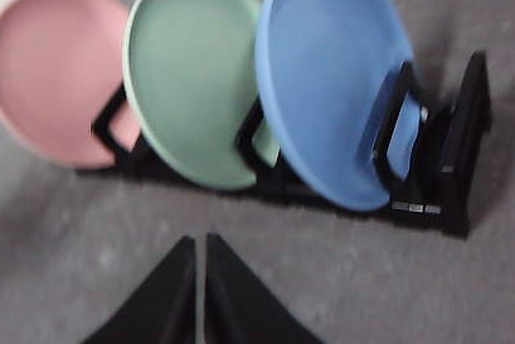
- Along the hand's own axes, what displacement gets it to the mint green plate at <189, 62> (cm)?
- Go 0.7 cm to the left, 6.2 cm down and 37.6 cm forward.
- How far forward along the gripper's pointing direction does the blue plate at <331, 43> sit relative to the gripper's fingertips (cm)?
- 34.4 cm in the pointing direction.
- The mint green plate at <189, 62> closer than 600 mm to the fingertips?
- yes
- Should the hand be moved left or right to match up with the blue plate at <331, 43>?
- Hmm, right.
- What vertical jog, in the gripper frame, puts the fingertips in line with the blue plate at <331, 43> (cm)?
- The up/down move of the end effector in its own frame that lines it up with the blue plate at <331, 43> is 3.8 cm down.
